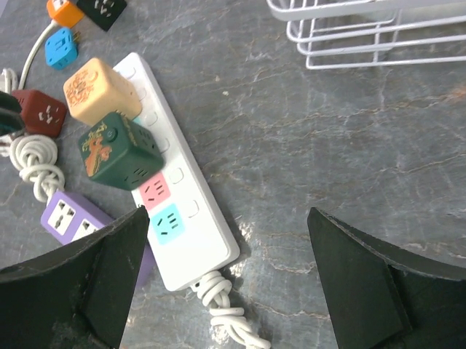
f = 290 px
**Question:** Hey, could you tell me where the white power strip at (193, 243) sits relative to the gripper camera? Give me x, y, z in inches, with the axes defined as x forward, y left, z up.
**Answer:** 10.9, 1.5, -2.6

